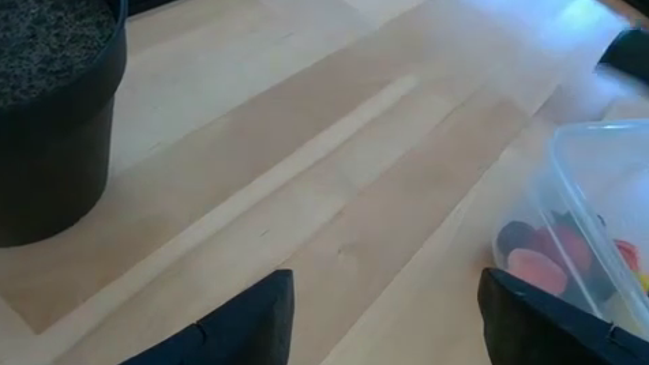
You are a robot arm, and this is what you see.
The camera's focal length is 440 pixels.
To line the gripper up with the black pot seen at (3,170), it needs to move 12.0cm left.
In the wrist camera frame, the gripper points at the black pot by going up.
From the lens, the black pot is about 14.3cm away.
